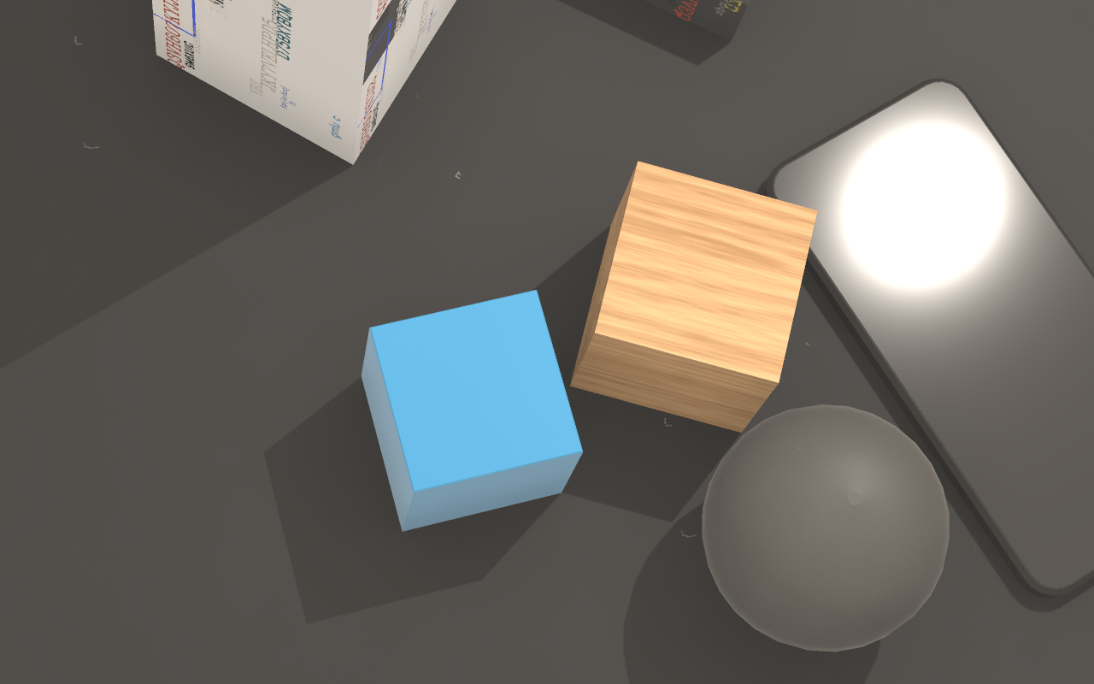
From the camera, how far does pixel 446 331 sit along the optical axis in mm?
648

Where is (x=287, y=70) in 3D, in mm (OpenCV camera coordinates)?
(-72, -75, 670)

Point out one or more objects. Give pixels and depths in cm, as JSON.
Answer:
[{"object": "block", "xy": [469, 409], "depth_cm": 64.2}, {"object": "cube", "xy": [694, 297], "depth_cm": 65.4}]

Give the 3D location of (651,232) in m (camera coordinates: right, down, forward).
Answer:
(0.028, -0.030, 0.658)

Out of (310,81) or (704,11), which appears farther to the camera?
(704,11)

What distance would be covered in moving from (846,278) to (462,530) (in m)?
0.135

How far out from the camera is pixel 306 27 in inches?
25.10

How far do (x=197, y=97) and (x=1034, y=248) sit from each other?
25.0 cm

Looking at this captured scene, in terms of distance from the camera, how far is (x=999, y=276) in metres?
0.714

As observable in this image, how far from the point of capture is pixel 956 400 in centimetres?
70.1

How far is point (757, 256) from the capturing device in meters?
0.660

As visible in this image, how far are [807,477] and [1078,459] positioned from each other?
0.363ft

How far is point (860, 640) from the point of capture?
64.4cm

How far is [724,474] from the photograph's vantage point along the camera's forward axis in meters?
0.648

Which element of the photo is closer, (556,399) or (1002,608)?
(556,399)

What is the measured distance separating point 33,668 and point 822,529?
0.706ft

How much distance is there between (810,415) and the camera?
647 mm

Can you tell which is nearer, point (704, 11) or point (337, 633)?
point (337, 633)
